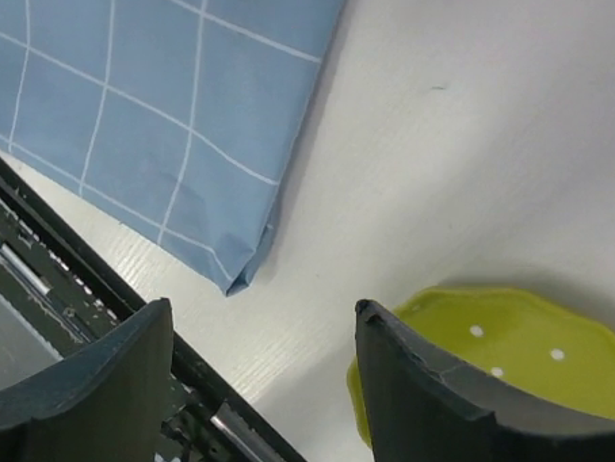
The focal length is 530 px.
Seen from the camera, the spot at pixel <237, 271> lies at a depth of 38 cm.
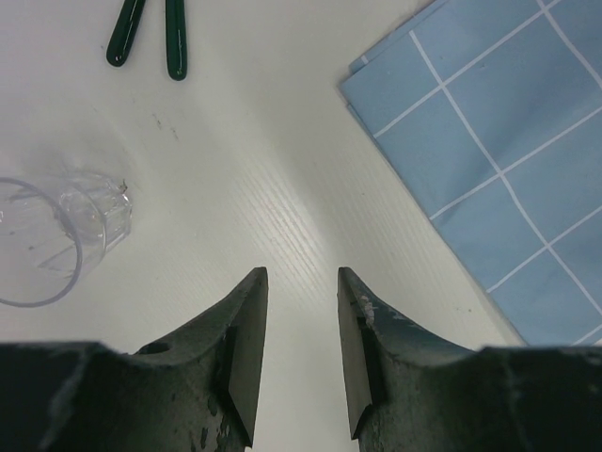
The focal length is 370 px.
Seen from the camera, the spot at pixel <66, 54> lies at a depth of 27 cm.
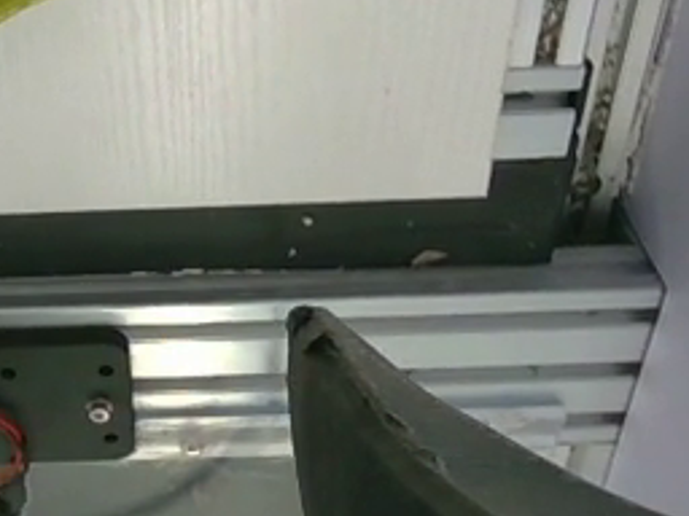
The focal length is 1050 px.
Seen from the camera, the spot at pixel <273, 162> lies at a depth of 38 cm.
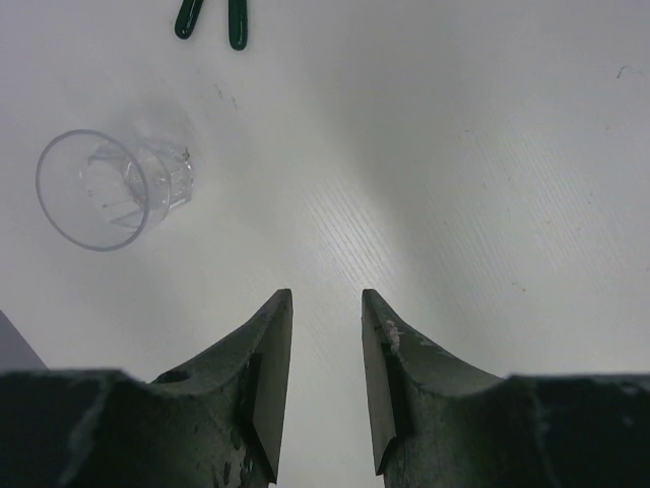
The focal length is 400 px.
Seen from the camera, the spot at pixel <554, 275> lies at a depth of 33 cm.
